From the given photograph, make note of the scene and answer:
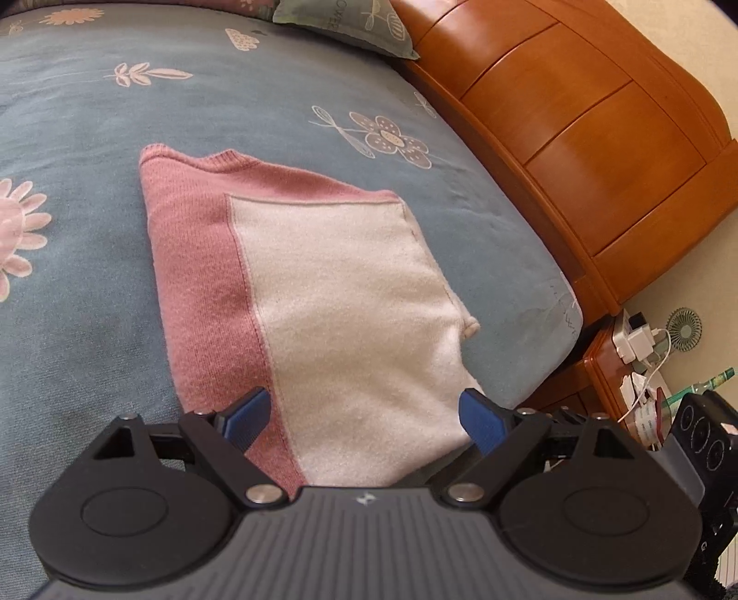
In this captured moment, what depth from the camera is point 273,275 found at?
201 millimetres

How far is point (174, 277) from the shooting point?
0.575ft

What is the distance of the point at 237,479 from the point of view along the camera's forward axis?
0.066 meters

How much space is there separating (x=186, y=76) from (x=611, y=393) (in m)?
0.815

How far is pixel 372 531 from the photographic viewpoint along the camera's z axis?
5.3 cm

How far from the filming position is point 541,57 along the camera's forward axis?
588mm

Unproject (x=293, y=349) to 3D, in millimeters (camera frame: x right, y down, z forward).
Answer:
(-40, 20, 186)

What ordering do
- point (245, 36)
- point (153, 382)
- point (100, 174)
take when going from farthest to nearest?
1. point (245, 36)
2. point (100, 174)
3. point (153, 382)

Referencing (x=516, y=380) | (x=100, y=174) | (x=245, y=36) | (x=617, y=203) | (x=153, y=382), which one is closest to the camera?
(x=153, y=382)

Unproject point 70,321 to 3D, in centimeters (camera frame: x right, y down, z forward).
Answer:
(-18.1, 0.6, 15.3)

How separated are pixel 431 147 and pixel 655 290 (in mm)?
635

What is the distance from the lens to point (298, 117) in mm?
409

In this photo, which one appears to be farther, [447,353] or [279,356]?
[447,353]

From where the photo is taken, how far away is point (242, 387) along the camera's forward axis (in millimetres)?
163

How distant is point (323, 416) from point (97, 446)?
0.425 feet

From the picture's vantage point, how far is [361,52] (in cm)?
78.5

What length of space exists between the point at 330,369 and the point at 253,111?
13.69 inches

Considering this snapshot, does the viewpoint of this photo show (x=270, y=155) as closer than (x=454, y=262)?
Yes

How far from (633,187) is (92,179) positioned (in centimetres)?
86.8

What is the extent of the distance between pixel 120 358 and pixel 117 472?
13.9cm

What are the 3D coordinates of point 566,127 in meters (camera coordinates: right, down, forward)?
(0.451, -0.416, 0.597)

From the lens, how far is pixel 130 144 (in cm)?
23.9

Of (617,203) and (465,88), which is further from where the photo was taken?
(465,88)
